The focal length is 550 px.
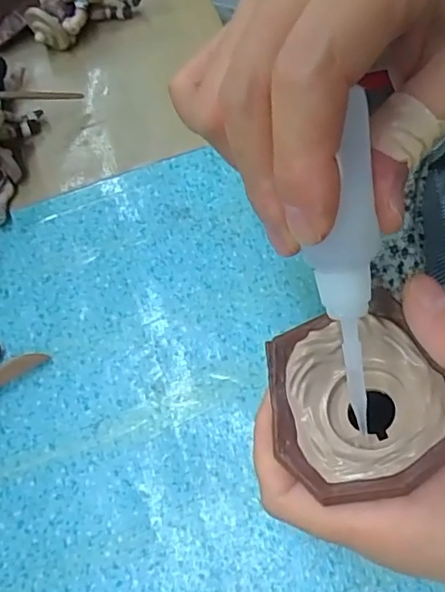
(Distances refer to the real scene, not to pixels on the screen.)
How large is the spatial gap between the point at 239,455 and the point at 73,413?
0.264ft

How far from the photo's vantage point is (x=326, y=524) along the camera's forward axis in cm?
17.3

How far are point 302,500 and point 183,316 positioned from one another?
124mm

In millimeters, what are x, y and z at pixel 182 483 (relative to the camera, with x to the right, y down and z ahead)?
(-17, 83, 251)

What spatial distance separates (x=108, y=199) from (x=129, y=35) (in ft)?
0.374

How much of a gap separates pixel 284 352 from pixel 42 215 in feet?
0.592

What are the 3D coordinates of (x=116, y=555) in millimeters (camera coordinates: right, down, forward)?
(-44, 110, 245)

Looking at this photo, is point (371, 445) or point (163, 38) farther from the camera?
point (163, 38)

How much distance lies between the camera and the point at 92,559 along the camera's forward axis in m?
0.246

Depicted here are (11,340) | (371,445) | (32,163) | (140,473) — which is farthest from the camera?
(32,163)

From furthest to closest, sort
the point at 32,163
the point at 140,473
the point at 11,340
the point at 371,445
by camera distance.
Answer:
the point at 32,163
the point at 11,340
the point at 140,473
the point at 371,445

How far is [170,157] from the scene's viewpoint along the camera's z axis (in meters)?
0.314

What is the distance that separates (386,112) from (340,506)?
120 mm

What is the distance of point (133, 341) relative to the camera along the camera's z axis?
278mm

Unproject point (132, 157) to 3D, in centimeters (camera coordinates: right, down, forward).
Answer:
(-4.9, -7.8, 31.5)

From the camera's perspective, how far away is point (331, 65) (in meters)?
0.119

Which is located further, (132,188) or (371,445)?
(132,188)

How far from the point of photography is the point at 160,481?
25.3 cm

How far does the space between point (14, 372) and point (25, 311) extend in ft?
0.114

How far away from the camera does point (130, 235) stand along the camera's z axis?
0.298 m

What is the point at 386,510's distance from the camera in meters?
0.163

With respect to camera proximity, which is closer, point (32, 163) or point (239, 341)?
point (239, 341)

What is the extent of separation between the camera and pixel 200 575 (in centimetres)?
23.8
